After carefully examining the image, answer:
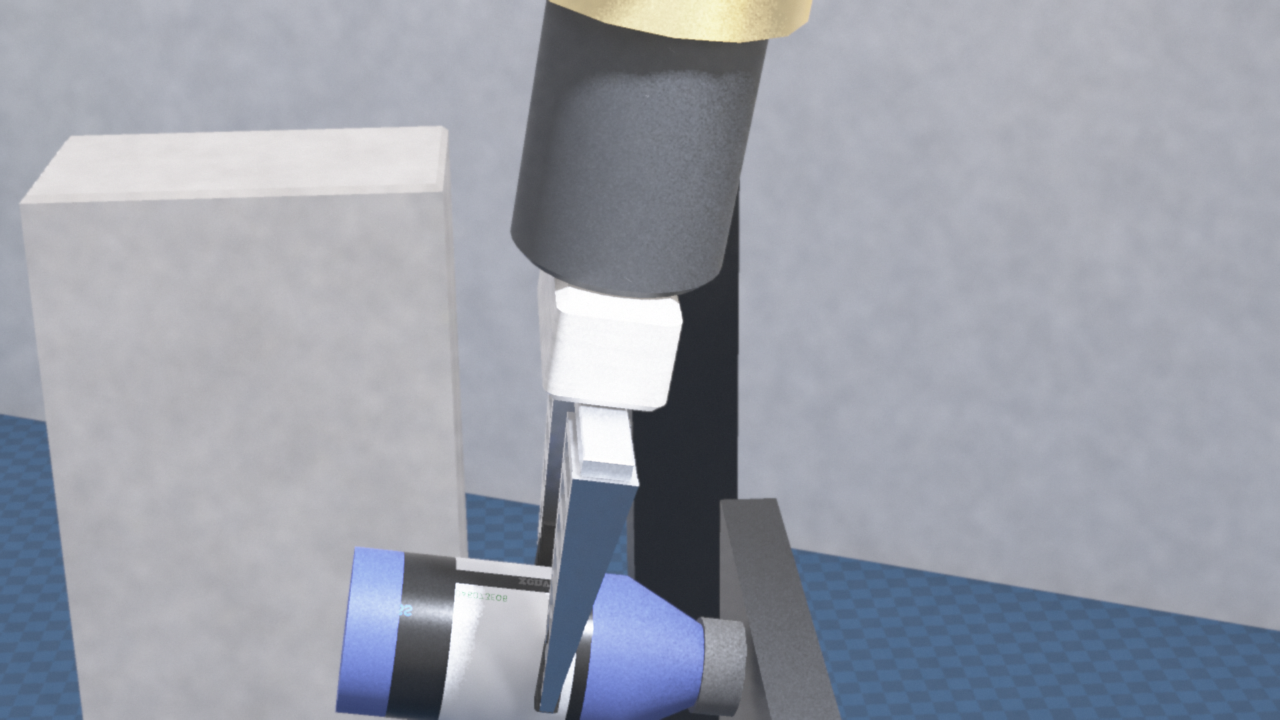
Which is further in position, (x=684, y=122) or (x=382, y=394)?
(x=382, y=394)

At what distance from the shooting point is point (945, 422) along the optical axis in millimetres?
2600

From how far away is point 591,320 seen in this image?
556 millimetres

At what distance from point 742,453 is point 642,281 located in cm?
217.8

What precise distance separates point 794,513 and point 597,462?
2200mm

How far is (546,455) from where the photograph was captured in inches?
25.90

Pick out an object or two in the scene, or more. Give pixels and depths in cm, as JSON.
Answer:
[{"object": "bottle", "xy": [494, 643], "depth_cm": 62.0}]

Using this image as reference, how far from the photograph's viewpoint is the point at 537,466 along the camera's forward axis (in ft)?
9.384

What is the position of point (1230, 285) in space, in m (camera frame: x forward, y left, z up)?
(2.401, -0.684, 0.086)

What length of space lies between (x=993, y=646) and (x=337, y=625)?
52.28 inches

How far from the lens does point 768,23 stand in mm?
528

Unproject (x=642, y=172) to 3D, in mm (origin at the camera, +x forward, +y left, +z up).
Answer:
(544, -1, 49)

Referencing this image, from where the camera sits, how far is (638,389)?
22.32 inches

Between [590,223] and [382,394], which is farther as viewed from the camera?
[382,394]

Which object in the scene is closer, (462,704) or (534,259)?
(534,259)

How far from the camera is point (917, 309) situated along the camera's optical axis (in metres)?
2.562

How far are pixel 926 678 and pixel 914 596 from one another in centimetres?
20.5

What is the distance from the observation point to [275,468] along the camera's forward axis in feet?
4.231
